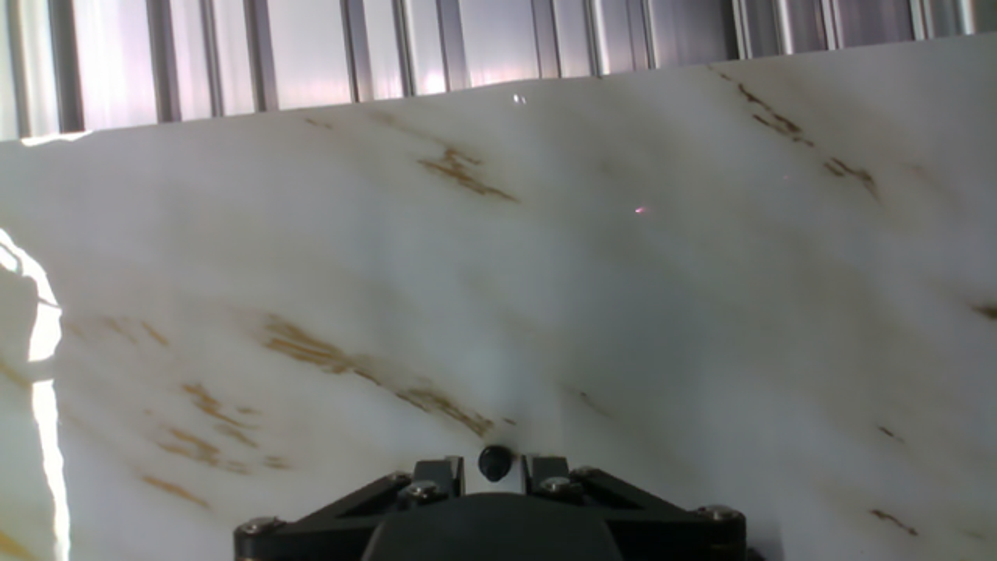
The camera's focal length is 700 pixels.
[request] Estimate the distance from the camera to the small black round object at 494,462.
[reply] 0.285 metres.
